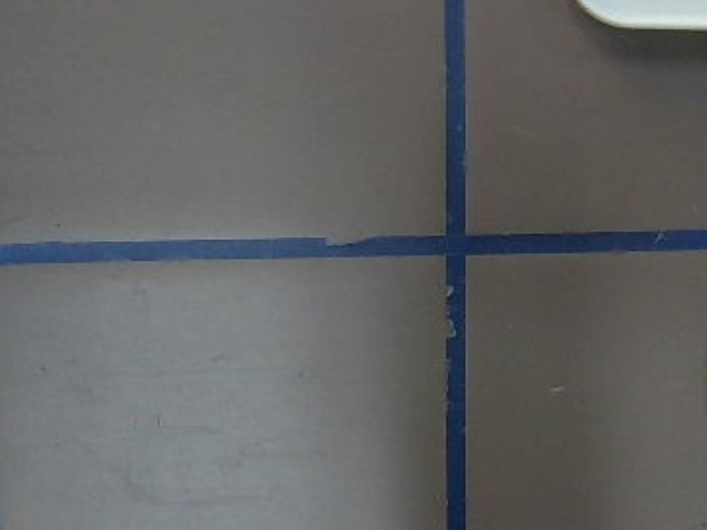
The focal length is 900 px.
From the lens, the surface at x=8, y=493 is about four hundred fifty-six millimetres away.
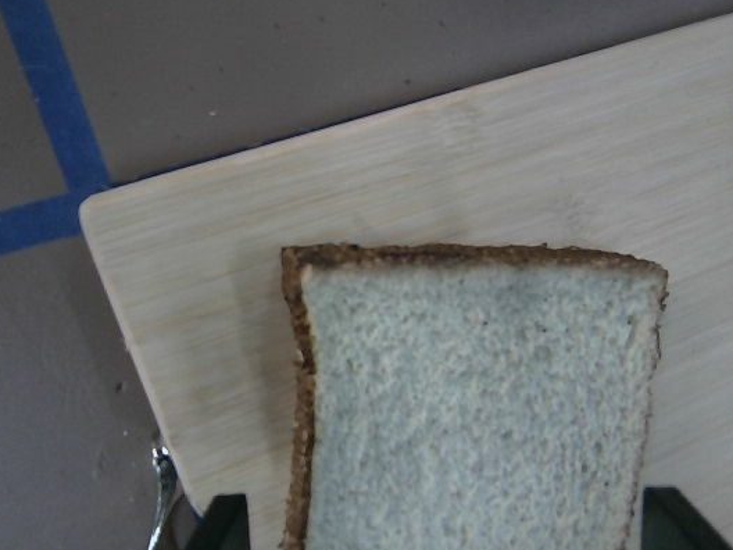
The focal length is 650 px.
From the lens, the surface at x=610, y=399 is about one hundred eighty-two millimetres away.
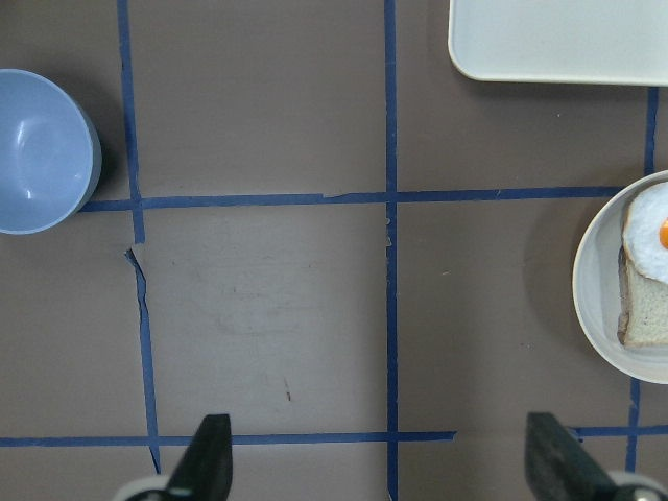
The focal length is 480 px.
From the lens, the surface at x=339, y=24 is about four hundred thirty-four millimetres away.
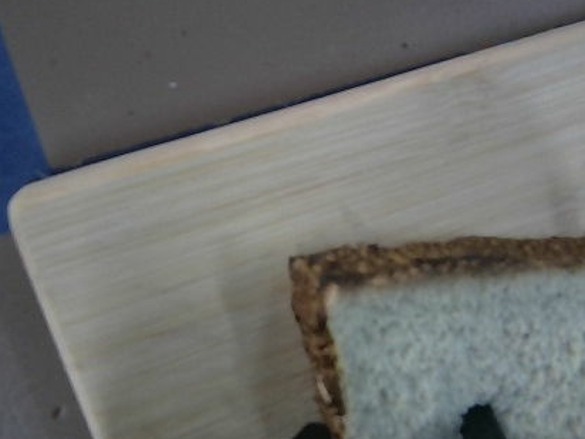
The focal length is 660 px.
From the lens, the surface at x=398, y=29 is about one hundred forty-seven millimetres away.
